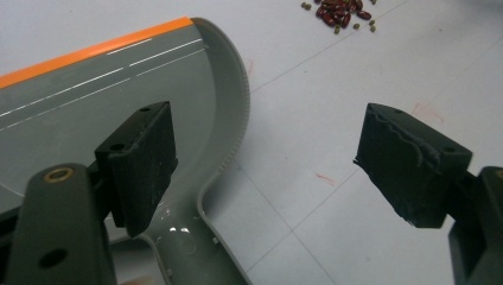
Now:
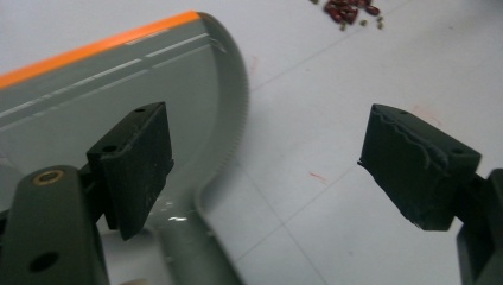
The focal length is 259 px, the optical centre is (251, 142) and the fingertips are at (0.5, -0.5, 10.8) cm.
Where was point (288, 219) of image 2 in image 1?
[297, 224]
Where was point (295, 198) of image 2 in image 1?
[303, 202]
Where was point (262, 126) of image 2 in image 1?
[264, 127]
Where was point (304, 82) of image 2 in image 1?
[303, 83]
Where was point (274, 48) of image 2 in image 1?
[270, 51]
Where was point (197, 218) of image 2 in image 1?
[200, 226]
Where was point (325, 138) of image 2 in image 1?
[329, 138]
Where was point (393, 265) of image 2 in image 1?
[414, 271]
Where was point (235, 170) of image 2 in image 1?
[237, 174]
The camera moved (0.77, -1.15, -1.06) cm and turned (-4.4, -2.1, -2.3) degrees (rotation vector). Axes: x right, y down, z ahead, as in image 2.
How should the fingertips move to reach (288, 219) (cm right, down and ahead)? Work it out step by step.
In image 1: (297, 224)
Lens distortion: small
With the camera's turn undone = (297, 224) rotated by (4.4, 2.1, 2.3) degrees = (303, 205)
Parallax in x = 303 − 288 = 15 px
Pixels from centre = 303 − 251 = 52 px
Depth = (focal length × move right − pixels from centre × move ahead) / parallax = (259 × 0.77 − 52 × (-1.06)) / 15 = (199.43 − (-55.12)) / 15 = 254.55 / 15 = 17.0 cm
Right of the camera = (x − centre x) × depth / focal length = (288 − 251) × 17.0 / 259 = 2.4 cm
Down from the camera = (y − centre y) × depth / focal length = (219 − 142) × 17.0 / 259 = 5.1 cm
Offset = (right, down, depth) − fingertips = (2.4, 5.1, 17.0) − (0.5, -0.5, 10.8) = (1.9, 5.6, 6.2) cm
If I closed now, would that point be between the fingertips? no
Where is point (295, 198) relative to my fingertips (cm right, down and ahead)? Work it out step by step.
In image 1: (303, 202)
Lens distortion: small
With the camera's turn undone = (303, 202) rotated by (4.4, 2.1, 2.3) degrees = (310, 184)
Parallax in x = 310 − 295 = 15 px
Pixels from centre = 310 − 251 = 59 px
Depth = (focal length × move right − pixels from centre × move ahead) / parallax = (259 × 0.77 − 59 × (-1.06)) / 15 = (199.43 − (-62.54)) / 15 = 261.97 / 15 = 17.5 cm
Right of the camera = (x − centre x) × depth / focal length = (295 − 251) × 17.5 / 259 = 3.0 cm
Down from the camera = (y − centre y) × depth / focal length = (198 − 142) × 17.5 / 259 = 3.8 cm
Offset = (right, down, depth) − fingertips = (3.0, 3.8, 17.5) − (0.5, -0.5, 10.8) = (2.5, 4.3, 6.7) cm
If I closed now, would that point be between the fingertips? no
